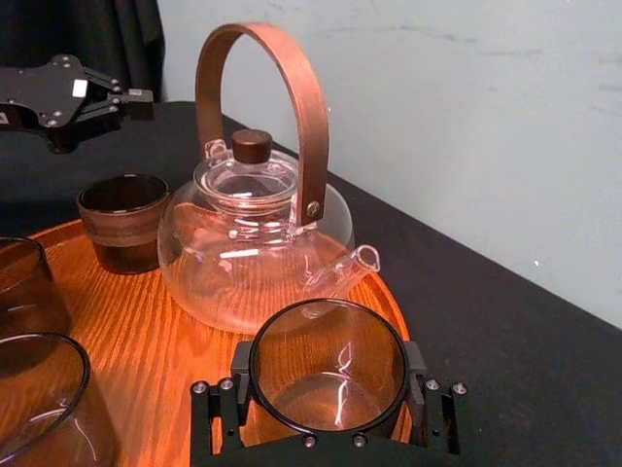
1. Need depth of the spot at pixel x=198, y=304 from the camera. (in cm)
25.2 cm
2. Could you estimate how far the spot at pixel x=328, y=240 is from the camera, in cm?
24.6 cm
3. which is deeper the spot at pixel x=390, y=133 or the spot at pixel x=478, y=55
the spot at pixel x=390, y=133
